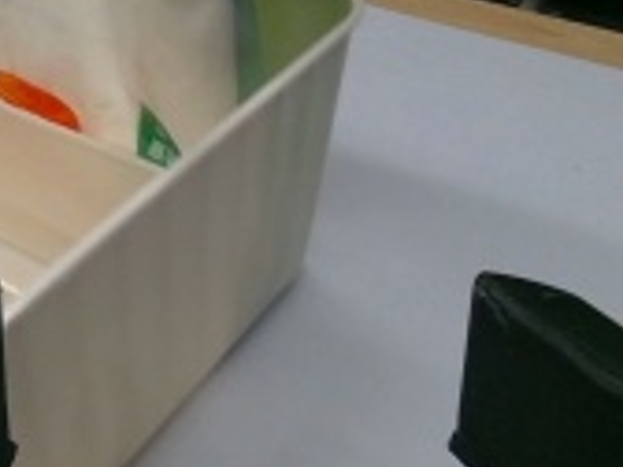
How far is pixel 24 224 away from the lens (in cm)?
24.7

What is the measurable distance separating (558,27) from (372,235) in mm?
222

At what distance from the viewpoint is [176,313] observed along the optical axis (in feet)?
0.610

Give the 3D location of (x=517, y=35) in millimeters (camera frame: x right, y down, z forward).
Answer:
(101, -99, 436)

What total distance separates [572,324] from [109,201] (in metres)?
0.155

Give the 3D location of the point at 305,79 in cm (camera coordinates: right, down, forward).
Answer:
(-0.2, -3.6, 19.4)

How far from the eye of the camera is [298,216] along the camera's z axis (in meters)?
0.236

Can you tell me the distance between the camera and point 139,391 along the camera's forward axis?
18.6cm

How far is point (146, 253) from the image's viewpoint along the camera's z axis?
0.158m

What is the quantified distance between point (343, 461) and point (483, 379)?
0.127 m

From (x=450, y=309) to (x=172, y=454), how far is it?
101mm

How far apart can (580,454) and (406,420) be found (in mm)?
151

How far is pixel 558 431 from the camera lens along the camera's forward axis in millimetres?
85

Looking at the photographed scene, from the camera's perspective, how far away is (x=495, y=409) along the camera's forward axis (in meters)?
0.096

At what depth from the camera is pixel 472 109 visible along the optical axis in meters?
0.352

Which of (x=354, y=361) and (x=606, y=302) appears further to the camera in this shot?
(x=606, y=302)

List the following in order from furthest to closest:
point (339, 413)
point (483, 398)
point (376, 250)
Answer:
1. point (376, 250)
2. point (339, 413)
3. point (483, 398)

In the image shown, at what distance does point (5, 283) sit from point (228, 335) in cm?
7.8

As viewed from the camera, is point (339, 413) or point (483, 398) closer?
point (483, 398)

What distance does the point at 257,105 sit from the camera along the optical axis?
176 millimetres

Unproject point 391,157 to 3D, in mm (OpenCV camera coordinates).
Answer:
(29, -29, 323)

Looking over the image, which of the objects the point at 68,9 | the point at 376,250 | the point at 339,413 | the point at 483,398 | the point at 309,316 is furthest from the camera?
the point at 376,250

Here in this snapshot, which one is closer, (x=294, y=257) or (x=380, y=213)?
(x=294, y=257)
